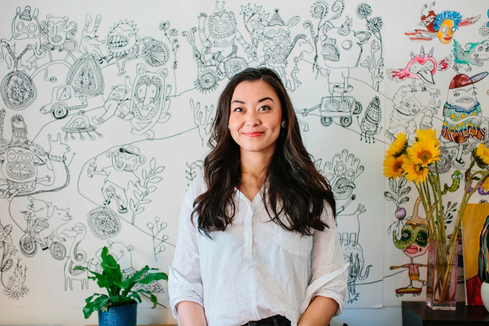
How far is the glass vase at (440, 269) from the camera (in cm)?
172.9
